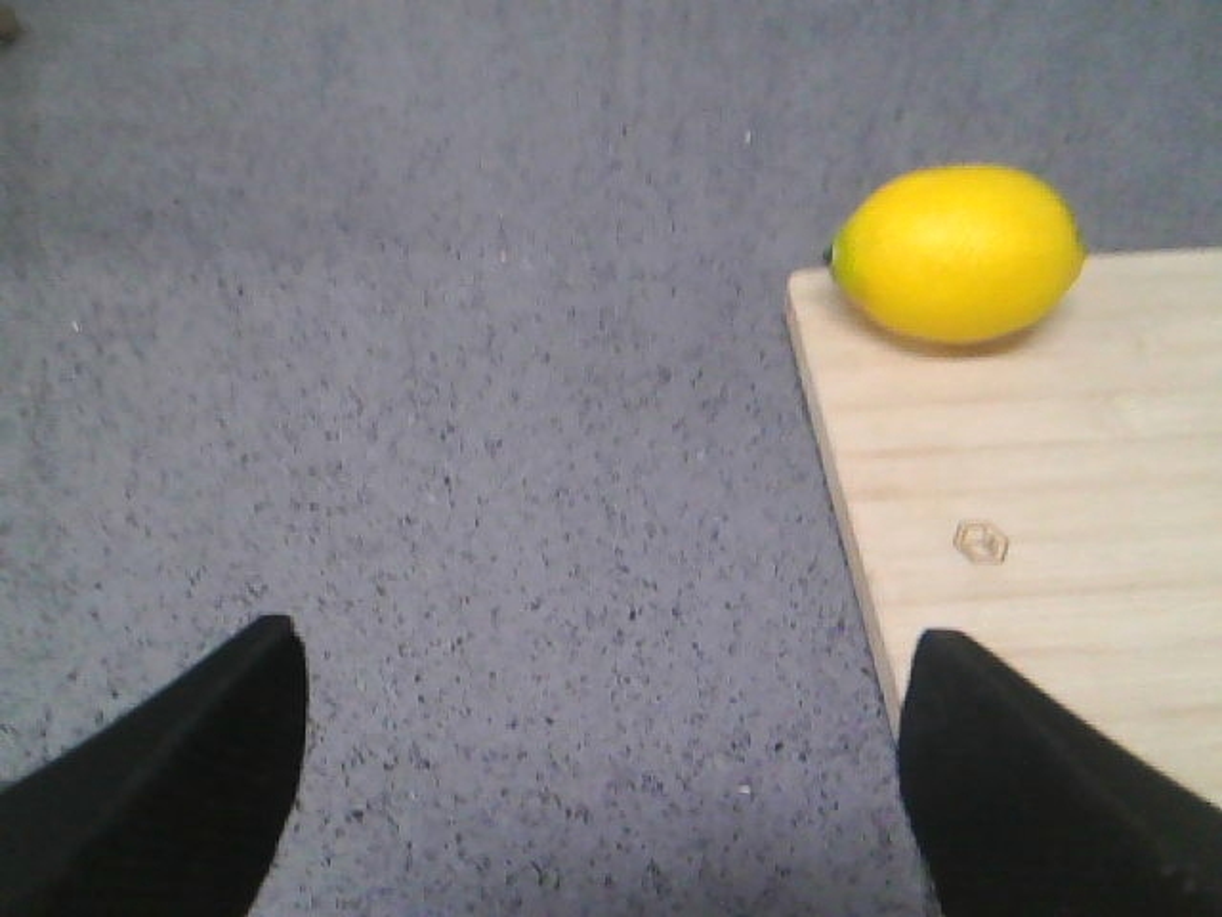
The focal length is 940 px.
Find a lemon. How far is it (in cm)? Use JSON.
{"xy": [959, 253], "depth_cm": 32.3}
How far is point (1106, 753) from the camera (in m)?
0.087
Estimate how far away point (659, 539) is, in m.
0.333
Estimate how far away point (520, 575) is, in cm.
32.4
